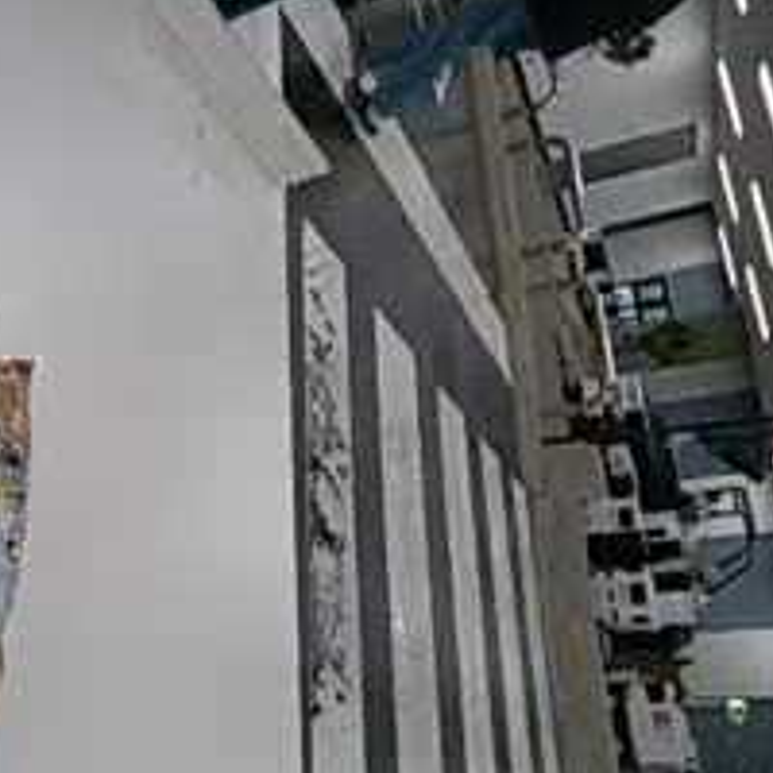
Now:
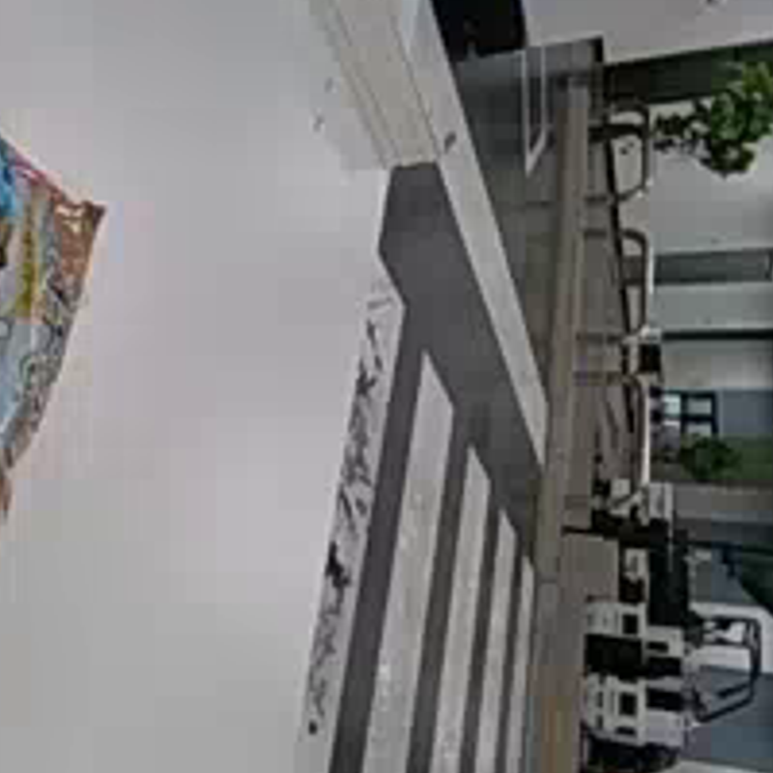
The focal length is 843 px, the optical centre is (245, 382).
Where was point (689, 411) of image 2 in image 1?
[642, 299]
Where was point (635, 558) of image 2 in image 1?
[618, 454]
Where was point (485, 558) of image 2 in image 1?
[473, 490]
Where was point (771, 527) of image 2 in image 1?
[741, 394]
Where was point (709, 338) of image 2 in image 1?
[647, 224]
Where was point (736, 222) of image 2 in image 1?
[650, 106]
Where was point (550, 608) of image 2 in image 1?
[547, 522]
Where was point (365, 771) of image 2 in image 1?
[398, 723]
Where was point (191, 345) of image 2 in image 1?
[108, 453]
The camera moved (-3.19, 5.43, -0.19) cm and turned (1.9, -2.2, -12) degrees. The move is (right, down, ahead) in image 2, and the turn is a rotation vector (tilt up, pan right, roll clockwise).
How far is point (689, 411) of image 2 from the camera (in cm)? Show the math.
Same point in image 1: (642, 299)
Lens distortion: small
With the camera's turn undone = (642, 299) rotated by (-1.9, 2.2, 12) degrees = (688, 415)
Parallax in y = 415 - 411 = 4 px, too small to triangulate
Depth ≈ 1384.5 cm
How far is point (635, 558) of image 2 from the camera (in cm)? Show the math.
Same point in image 1: (618, 454)
Lens distortion: small
With the camera's turn undone = (618, 454) rotated by (-1.9, 2.2, 12) degrees = (632, 565)
Parallax in y = 565 - 558 = 7 px, too small to triangulate
Depth ≈ 834.2 cm
